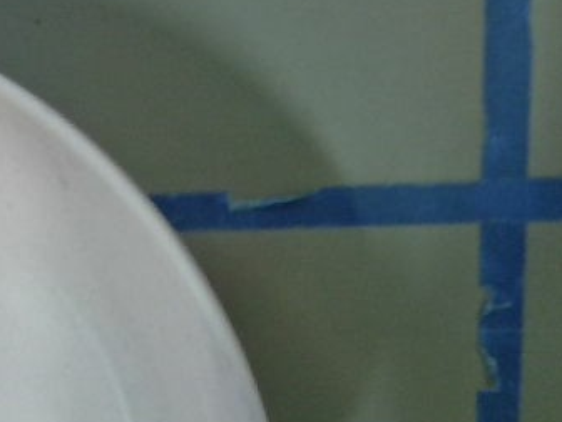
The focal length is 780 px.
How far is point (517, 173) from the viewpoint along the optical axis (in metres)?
0.178

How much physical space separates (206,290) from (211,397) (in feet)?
0.077

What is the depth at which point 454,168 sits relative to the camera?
0.591ft

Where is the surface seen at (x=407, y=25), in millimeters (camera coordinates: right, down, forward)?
(27, -40, 175)

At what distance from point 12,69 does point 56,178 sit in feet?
0.134

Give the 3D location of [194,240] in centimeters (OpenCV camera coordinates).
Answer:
(-2.2, 0.7, 19.4)

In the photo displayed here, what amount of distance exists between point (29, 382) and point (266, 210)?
7.2cm

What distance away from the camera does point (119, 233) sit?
0.554ft

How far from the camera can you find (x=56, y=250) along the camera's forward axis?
174mm

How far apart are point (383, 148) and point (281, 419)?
7.5 centimetres

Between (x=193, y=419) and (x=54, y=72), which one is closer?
(x=193, y=419)

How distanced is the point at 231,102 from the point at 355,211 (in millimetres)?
39

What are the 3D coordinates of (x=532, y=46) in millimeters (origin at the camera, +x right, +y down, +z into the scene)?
(53, -35, 172)

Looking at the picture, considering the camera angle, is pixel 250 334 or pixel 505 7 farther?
pixel 250 334

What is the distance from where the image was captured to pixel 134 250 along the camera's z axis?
6.64 inches

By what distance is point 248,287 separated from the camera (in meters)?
0.194

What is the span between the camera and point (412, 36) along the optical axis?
17.6 cm

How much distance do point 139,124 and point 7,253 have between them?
0.045 metres

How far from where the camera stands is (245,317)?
19.6 cm

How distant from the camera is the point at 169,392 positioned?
6.80 inches
